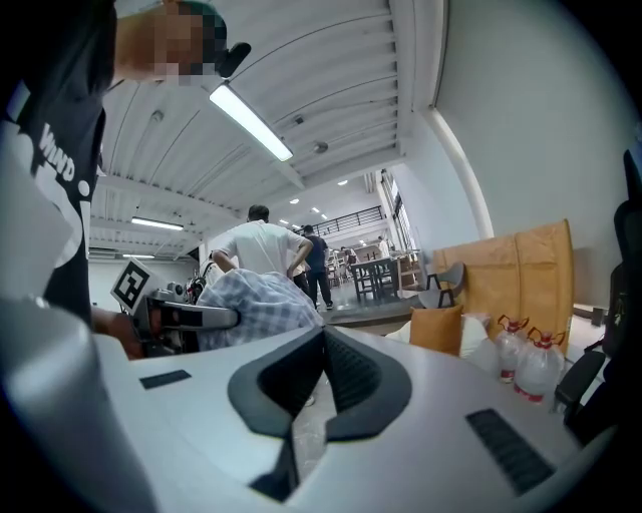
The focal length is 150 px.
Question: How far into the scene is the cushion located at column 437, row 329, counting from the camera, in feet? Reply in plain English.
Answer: 2.4 ft from the camera.

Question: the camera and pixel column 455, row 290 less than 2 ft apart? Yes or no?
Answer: no

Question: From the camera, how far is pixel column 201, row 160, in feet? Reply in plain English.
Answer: The depth is 5.1 ft.

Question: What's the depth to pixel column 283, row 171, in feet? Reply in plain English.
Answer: Its depth is about 7.0 ft.

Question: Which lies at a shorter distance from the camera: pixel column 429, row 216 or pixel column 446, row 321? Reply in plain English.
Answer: Pixel column 446, row 321 is closer to the camera.

